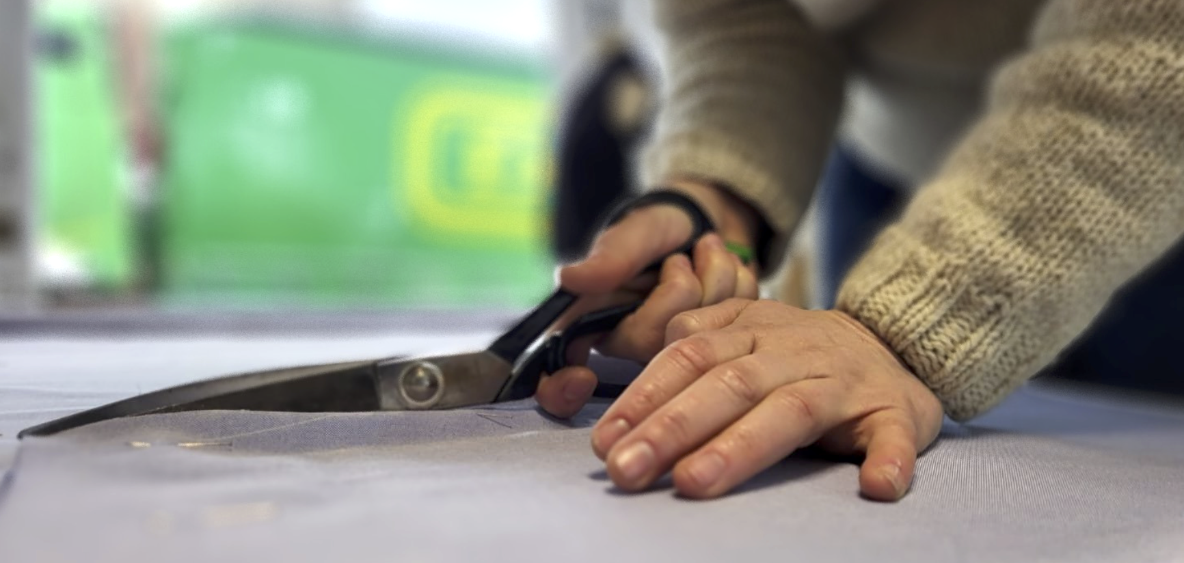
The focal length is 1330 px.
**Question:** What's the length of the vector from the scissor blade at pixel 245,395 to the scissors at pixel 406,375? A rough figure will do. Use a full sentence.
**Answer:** A straight line from the scissor blade at pixel 245,395 to the scissors at pixel 406,375 would be 0.06 meters long.

